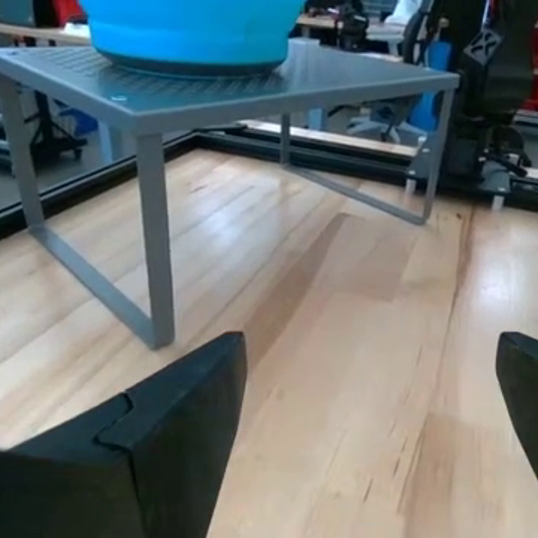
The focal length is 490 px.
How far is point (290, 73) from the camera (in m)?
0.375
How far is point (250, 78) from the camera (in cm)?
34.4
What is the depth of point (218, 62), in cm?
31.6
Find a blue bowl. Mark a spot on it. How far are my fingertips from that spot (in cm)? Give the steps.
Where the fingertips would meet: pixel (375, 358), depth ≈ 11.0 cm
Blue bowl: pixel (193, 38), depth ≈ 29.9 cm
Forward = object depth − fingertip depth = 29.9 − 11.0 = 18.9 cm
Right of the fingertips ≈ -9.5 cm
Down from the fingertips ≈ -16.5 cm
Total distance = √(forward² + right² + down²) = √(18.9² + (-9.5)² + (-16.5)²) = 26.8 cm
